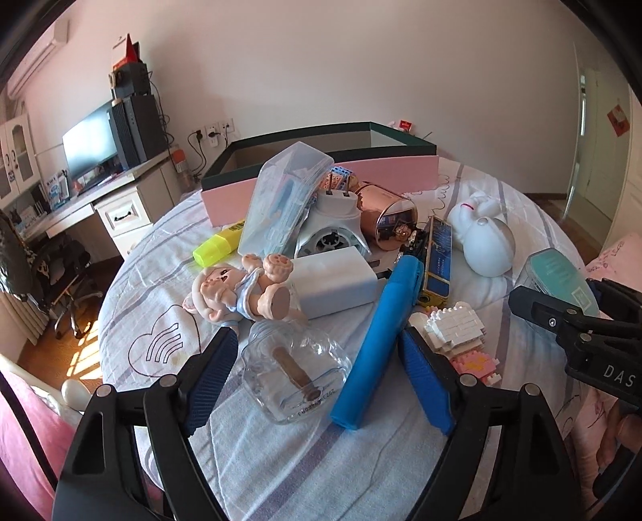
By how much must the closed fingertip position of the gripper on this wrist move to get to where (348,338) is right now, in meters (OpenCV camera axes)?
(0.018, 0.007, 0.004)

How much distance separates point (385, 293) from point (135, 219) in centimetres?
117.8

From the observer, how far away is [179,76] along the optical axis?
94.3 centimetres

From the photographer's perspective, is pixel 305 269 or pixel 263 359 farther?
pixel 305 269

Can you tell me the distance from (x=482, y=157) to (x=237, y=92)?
178.8cm

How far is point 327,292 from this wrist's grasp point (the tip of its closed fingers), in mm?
24

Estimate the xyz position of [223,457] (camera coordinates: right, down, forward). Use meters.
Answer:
(-0.043, 0.091, 0.083)

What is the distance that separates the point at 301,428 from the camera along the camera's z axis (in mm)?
95

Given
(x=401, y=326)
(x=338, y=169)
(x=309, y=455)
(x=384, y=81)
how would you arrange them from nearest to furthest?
(x=309, y=455) → (x=401, y=326) → (x=338, y=169) → (x=384, y=81)

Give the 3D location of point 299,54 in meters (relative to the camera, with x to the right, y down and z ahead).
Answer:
(-0.088, -1.164, 1.000)

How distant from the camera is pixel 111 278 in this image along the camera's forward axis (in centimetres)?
146.1

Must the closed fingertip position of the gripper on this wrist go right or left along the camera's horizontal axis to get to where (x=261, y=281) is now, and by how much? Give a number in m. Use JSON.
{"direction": "left", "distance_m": 0.028}

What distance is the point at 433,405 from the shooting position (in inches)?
2.65

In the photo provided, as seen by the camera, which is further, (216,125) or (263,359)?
(216,125)

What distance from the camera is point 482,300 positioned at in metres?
0.139

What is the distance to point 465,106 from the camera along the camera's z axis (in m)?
1.231

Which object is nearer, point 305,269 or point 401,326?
point 401,326

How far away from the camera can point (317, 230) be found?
6.84 inches

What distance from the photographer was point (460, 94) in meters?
1.181

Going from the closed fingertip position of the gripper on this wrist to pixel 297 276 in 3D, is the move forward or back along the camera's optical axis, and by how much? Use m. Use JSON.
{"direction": "forward", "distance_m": 0.022}

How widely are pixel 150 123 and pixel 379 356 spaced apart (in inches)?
57.07

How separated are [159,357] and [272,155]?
41.2cm

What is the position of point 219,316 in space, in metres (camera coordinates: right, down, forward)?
(-0.056, 0.031, 0.134)

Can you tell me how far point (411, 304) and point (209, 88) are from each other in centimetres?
151.0

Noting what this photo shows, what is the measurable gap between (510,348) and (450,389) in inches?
3.28

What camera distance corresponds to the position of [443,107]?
1244mm

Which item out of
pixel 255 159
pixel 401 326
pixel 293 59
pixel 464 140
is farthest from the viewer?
pixel 464 140
